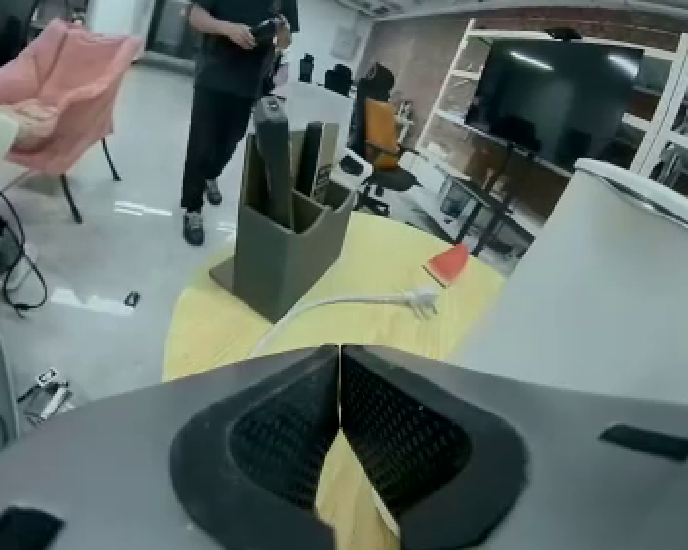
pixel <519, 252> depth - 222.4 centimetres.
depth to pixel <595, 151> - 108.1 centimetres.
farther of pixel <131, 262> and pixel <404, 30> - Pixel <404, 30>.
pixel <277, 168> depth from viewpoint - 20.0 centimetres.
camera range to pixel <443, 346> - 35.5 centimetres.
